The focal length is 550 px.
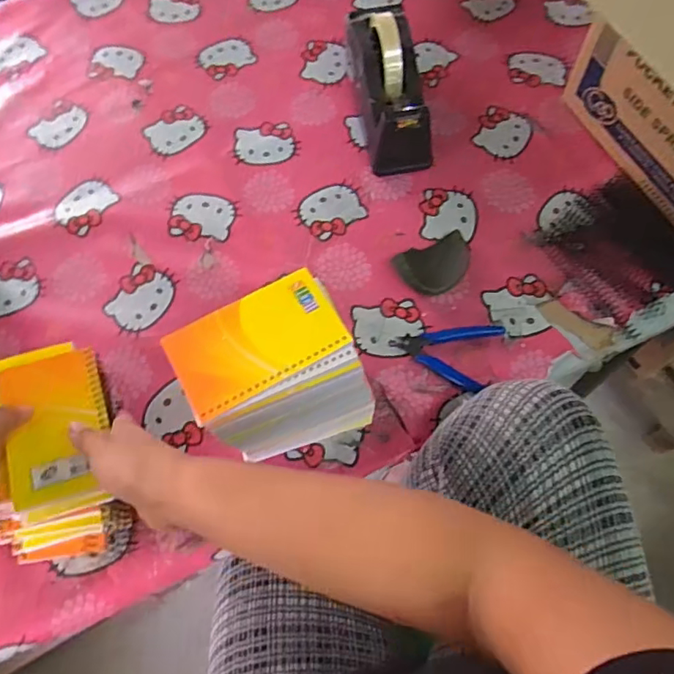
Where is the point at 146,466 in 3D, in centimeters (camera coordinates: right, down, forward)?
(-13.7, 9.3, 39.7)

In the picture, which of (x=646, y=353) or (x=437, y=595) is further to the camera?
(x=646, y=353)

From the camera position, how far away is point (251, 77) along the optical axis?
79.1 cm

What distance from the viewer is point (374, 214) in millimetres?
688

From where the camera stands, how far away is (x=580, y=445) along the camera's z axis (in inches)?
17.78

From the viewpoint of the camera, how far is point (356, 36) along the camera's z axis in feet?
2.275

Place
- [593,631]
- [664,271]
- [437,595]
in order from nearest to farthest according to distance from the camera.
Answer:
[593,631] < [437,595] < [664,271]

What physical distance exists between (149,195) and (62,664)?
932 mm

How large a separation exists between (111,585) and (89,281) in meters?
0.342

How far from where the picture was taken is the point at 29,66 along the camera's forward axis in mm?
820

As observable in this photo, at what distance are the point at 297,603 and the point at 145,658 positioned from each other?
71.7cm

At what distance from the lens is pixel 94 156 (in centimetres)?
73.9

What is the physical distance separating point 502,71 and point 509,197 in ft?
0.717

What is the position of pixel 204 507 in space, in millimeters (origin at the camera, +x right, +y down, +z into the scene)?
(-92, 118, 385)

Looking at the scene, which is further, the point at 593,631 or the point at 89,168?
the point at 89,168

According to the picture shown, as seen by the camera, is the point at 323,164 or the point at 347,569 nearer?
the point at 347,569

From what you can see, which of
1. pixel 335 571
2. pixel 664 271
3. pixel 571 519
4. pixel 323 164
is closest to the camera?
pixel 335 571

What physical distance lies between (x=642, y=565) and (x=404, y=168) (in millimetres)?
497

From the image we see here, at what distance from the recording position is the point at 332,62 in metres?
0.792

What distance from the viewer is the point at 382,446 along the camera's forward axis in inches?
22.19

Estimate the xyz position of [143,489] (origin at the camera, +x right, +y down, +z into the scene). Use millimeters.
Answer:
(-139, 109, 397)

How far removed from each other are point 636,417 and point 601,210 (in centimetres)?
74.0

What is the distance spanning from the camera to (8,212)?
70.8 centimetres
